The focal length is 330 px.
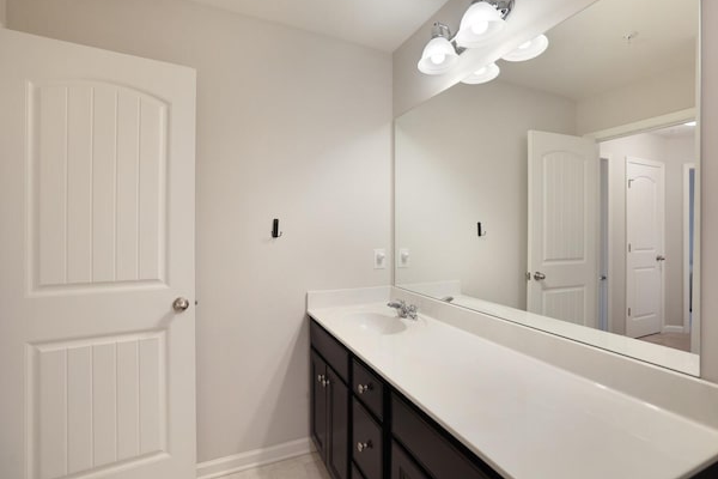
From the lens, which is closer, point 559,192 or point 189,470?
point 559,192

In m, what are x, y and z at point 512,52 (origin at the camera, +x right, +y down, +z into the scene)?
(0.62, -0.76, 1.33)

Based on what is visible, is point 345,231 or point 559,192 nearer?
point 559,192

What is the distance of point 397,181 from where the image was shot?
7.02 feet

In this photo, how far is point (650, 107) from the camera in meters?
0.96

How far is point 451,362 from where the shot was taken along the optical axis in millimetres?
1205

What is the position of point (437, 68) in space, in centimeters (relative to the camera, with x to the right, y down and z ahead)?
(40, -86, 165)

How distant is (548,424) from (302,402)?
1.47 meters

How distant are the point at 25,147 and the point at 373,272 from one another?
1716 mm

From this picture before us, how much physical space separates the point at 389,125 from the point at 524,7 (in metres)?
1.01

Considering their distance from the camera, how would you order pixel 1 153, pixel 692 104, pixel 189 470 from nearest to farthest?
1. pixel 692 104
2. pixel 1 153
3. pixel 189 470

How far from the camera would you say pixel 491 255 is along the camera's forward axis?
1.58 meters

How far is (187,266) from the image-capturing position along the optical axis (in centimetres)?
156

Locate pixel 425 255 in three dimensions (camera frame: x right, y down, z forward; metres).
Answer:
(0.40, 0.10, 1.98)

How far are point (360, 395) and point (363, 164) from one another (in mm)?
1333

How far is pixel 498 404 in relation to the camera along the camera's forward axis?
0.91 metres

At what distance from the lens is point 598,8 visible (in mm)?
1046

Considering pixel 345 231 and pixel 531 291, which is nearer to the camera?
pixel 531 291

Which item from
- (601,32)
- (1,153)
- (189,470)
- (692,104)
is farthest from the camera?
(189,470)

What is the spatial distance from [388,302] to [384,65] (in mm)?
1534

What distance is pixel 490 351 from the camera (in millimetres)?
1314

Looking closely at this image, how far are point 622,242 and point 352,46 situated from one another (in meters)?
1.78

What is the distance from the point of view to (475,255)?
1.66 metres
